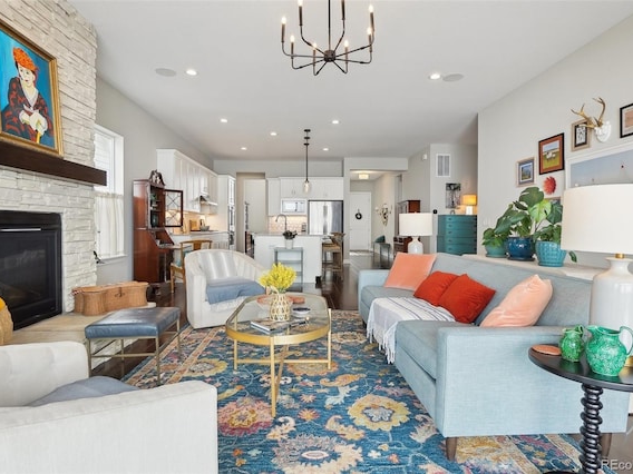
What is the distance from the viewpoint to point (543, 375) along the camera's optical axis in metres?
1.59

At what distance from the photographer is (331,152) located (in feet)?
29.6

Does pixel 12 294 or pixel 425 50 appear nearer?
pixel 12 294

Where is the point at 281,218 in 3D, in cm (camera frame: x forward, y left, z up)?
(1013, 103, 54)

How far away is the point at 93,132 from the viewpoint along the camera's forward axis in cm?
347

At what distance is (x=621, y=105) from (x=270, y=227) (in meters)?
8.19

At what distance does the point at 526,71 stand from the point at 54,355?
5.43 m

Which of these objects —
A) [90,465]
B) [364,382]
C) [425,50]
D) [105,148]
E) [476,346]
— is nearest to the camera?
[90,465]

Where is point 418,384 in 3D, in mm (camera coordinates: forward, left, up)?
(1920, -567, -821)

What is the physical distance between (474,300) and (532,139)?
11.2 ft

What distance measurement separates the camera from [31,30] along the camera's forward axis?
8.82ft

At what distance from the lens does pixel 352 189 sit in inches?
557

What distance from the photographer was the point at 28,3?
2.64m

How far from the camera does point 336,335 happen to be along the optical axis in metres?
3.46

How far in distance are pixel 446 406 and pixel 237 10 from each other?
3.45m

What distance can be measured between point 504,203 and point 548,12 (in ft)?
9.11

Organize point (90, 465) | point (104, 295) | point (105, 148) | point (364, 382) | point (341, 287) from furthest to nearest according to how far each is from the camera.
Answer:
point (341, 287)
point (105, 148)
point (104, 295)
point (364, 382)
point (90, 465)

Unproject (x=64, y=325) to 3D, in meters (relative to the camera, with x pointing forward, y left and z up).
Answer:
(2.73, 1.99, -0.70)

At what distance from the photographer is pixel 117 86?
4.77m

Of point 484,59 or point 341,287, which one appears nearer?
point 484,59

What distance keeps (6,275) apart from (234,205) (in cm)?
756

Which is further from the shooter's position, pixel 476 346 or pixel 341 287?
pixel 341 287

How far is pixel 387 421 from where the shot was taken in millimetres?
1973
